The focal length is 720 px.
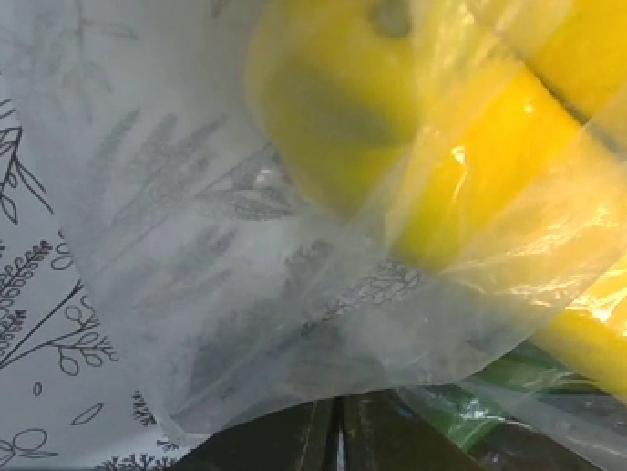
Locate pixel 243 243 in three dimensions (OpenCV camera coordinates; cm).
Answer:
(-1.2, 0.2, 12.5)

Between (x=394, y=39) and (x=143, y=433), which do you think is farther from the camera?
(x=143, y=433)

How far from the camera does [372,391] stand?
4.28 inches

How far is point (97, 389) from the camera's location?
13.2 cm

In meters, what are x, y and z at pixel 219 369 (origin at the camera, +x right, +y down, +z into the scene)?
(-0.018, 0.026, 0.137)

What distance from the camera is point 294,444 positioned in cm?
8.6

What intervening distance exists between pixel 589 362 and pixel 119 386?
0.278 ft

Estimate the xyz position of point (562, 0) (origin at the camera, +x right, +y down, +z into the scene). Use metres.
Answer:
(0.036, -0.033, 0.102)

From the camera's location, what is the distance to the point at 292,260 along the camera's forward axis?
128 millimetres

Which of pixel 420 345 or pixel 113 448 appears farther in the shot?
pixel 113 448

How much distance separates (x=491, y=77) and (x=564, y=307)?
0.038 meters

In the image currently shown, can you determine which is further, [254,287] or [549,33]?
[254,287]

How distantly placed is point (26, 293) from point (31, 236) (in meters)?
0.010

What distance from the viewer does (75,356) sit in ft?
0.414

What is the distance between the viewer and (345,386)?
0.110 m

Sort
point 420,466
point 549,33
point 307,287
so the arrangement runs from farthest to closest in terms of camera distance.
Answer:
point 307,287, point 549,33, point 420,466

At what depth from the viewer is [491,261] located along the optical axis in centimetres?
10.8

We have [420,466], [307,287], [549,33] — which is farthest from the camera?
[307,287]

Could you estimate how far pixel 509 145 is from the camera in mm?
104

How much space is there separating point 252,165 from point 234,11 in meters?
0.025

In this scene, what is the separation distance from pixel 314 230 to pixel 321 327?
17 mm

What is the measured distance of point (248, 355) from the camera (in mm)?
136

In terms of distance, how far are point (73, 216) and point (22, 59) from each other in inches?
1.00
